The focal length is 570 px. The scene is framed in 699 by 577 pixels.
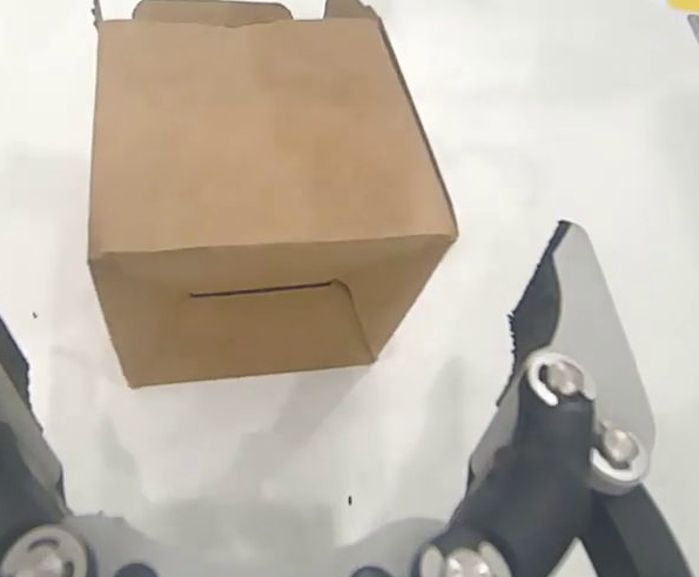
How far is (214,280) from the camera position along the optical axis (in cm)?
12.3

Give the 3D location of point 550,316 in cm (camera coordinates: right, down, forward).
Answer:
(3.5, 0.5, 10.6)

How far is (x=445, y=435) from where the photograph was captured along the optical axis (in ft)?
0.62

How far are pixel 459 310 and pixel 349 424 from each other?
0.06 meters

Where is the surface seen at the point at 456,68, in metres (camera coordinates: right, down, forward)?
(0.055, -0.111, 0.282)

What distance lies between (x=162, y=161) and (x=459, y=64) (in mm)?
213

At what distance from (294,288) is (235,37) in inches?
2.70

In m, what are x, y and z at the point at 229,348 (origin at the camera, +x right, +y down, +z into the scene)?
(-0.034, 0.017, 0.160)

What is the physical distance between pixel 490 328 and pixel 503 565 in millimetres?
150

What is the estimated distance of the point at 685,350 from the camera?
0.740 ft

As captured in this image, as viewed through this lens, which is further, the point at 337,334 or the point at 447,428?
the point at 447,428

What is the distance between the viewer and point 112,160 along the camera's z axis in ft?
0.37

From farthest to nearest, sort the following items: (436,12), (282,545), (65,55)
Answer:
(436,12)
(65,55)
(282,545)

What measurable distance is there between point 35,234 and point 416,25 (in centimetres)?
22.1

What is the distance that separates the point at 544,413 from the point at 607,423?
11 mm

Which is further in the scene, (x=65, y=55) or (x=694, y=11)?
(x=694, y=11)

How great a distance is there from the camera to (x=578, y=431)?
86 mm

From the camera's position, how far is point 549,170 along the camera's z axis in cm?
25.8

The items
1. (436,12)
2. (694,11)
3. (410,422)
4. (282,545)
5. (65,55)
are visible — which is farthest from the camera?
(694,11)

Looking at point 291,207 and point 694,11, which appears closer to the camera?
point 291,207

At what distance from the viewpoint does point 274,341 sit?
0.16 meters

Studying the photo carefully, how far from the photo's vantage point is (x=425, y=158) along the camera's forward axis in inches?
5.19

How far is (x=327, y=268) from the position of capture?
0.13m
